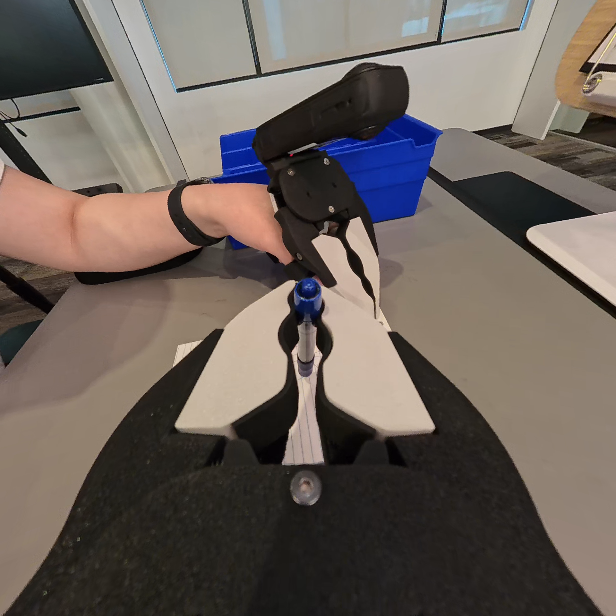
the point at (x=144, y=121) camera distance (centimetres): 188
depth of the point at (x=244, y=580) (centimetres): 4
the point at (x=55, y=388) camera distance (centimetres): 24
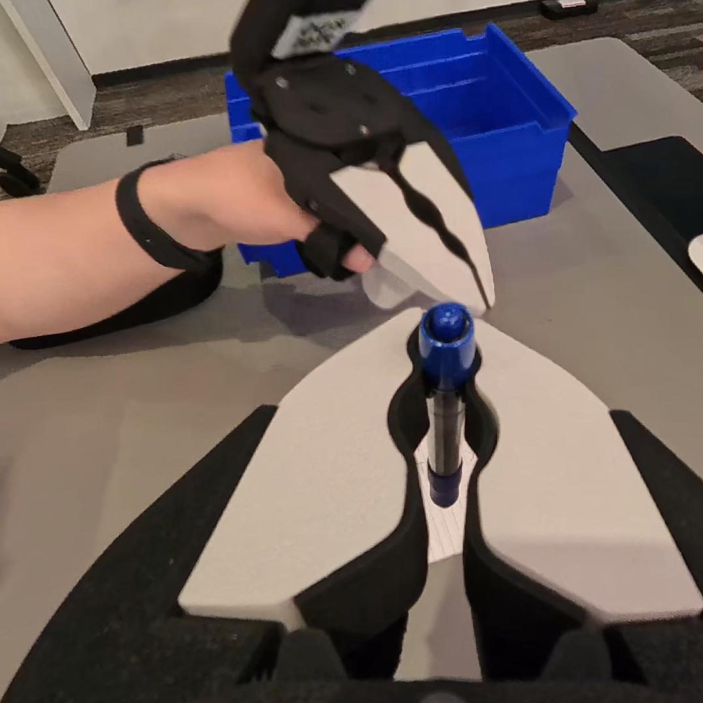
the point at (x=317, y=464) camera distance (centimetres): 8
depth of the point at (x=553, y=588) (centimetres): 6
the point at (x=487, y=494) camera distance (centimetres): 7
